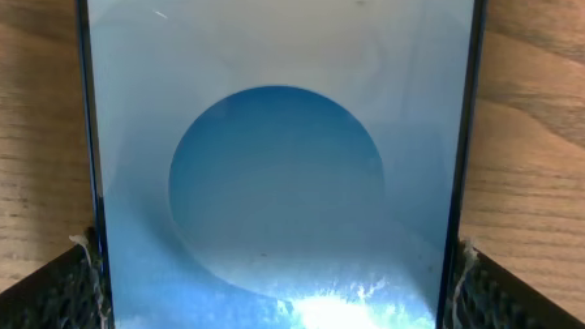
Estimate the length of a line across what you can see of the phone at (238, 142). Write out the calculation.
True span ≈ 8.0 cm
Endpoints: (89, 142), (467, 142)
Span in the image = 467 - 89 = 378 px
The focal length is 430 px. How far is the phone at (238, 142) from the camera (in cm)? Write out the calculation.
Distance = focal length × true span / span in the image = 430 × 8.0 / 378 = 9.1 cm
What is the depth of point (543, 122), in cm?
10.1
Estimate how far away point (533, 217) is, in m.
0.107
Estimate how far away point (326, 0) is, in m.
0.083
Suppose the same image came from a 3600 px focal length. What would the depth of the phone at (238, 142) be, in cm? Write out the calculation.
Distance = focal length × true span / span in the image = 3600 × 8.0 / 378 = 76.2 cm
